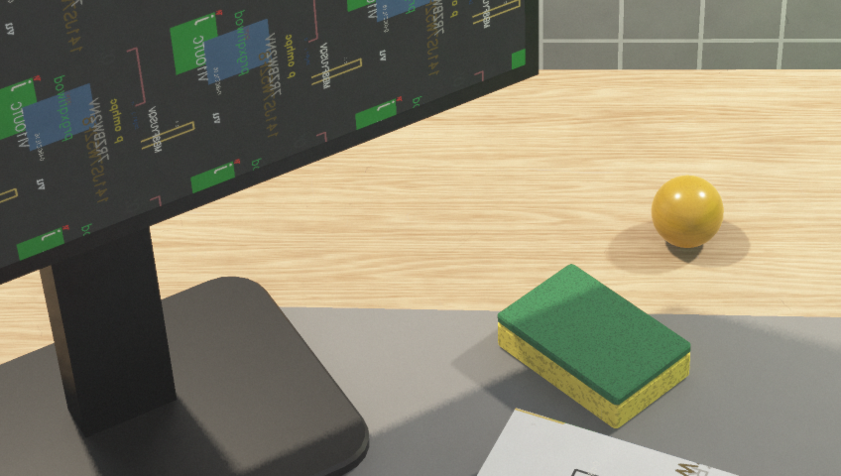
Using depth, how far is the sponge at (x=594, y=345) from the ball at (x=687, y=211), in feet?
0.4 ft
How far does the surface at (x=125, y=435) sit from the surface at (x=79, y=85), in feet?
0.8 ft
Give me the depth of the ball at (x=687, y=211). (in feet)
4.4 ft
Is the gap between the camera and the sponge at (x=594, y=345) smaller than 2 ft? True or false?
false
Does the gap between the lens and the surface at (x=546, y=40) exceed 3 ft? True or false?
true
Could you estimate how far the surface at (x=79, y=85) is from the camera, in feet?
3.6 ft
